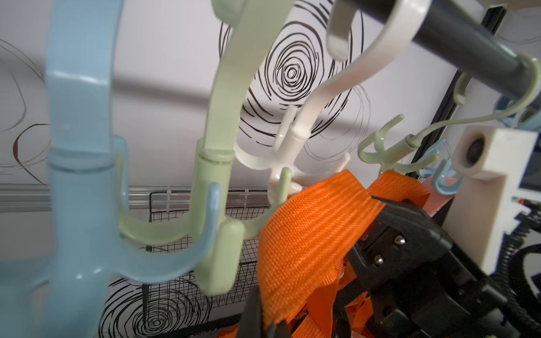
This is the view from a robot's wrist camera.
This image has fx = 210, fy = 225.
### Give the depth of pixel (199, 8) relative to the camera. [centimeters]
Approx. 32.2 cm

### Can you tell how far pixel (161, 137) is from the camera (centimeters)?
Approx. 37.5 cm

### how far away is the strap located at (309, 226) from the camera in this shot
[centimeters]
Approx. 9.9 cm

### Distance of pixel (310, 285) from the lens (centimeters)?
Approx. 8.1 cm

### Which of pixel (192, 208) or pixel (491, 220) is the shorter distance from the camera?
Pixel (192, 208)

